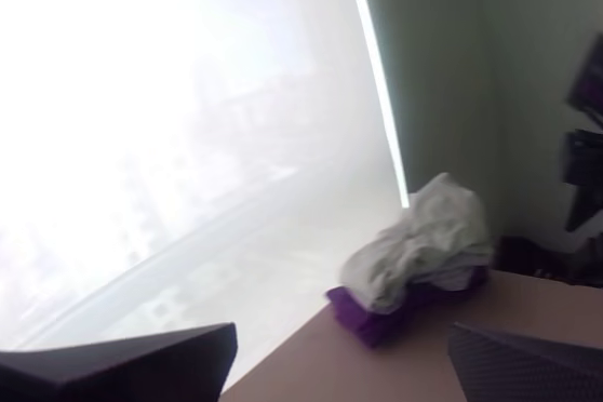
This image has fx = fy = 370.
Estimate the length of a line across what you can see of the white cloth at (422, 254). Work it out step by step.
Actual size ≈ 16.3 cm
Edge pixels: (394, 226), (458, 290)
Size in the image = sqrt((458 - 394)^2 + (290 - 226)^2) = 91 px
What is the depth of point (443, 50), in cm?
124.0
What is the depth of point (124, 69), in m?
0.531
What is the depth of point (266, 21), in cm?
72.4
